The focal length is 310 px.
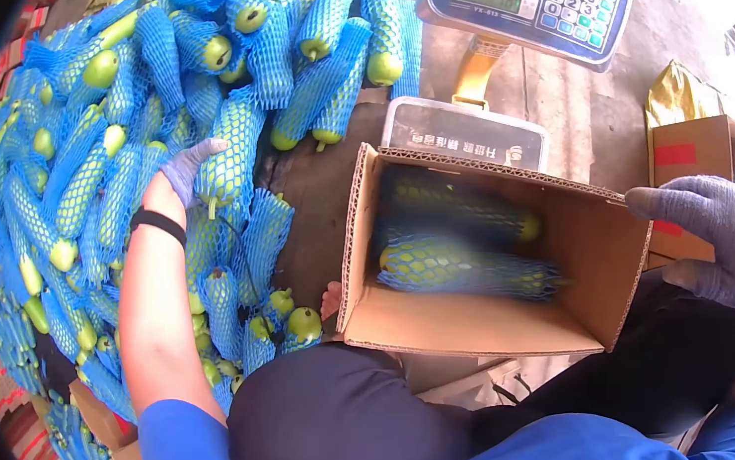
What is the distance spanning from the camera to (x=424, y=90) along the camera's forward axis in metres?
0.56

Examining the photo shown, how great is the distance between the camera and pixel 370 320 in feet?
0.97

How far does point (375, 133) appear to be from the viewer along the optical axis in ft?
1.96

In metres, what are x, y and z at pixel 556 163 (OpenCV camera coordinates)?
(0.406, -0.151, 0.563)

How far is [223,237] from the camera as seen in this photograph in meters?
0.52

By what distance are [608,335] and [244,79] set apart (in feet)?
2.39

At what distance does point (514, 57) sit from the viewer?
533 millimetres

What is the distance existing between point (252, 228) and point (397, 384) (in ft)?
1.34

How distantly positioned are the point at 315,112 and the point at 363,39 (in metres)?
0.15

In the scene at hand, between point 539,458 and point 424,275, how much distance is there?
239 mm

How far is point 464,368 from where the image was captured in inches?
24.08

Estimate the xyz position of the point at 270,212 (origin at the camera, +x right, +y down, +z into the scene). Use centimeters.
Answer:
(-17.9, -3.2, 54.2)

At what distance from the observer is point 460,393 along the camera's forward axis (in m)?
0.62

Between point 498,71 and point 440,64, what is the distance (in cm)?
12.6

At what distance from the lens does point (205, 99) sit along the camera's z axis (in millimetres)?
481

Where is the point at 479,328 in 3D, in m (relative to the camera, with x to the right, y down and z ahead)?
(0.116, 0.105, 0.295)

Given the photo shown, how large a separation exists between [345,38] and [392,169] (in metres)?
0.26

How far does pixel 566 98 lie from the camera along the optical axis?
0.53 m
